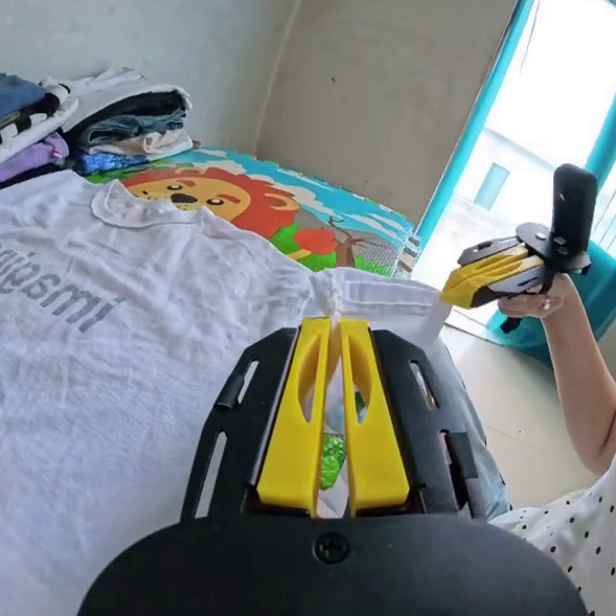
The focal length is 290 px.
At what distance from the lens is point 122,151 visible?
51.9 cm

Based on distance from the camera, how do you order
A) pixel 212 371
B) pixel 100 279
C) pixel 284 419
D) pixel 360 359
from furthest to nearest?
1. pixel 100 279
2. pixel 212 371
3. pixel 360 359
4. pixel 284 419

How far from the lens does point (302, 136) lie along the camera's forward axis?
1.38 m

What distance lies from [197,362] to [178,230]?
0.22m

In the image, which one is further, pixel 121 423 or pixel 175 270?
pixel 175 270

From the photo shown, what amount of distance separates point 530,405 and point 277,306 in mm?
1825

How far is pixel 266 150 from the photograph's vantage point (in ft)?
4.82

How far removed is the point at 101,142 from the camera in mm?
464

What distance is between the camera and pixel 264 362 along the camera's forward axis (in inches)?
3.81

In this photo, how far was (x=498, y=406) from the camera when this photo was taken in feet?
4.37

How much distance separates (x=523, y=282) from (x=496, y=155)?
1.62 m

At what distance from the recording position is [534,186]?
1.30 metres

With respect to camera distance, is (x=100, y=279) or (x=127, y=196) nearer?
(x=100, y=279)

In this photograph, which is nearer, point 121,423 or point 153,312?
point 121,423

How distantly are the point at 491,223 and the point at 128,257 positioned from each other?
1794mm

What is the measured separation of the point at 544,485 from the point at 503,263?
59.74 inches

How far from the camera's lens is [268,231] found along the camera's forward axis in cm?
42.7

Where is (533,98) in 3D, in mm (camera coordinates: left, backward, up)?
(-1189, -1059, 1166)

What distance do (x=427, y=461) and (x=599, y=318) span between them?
6.868 feet

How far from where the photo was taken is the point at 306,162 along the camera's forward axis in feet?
4.75

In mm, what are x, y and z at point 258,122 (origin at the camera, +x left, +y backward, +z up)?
(277, -1377, 967)

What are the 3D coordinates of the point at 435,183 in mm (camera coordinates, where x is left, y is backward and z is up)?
(-628, -1321, 633)

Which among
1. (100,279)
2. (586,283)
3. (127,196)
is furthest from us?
(586,283)
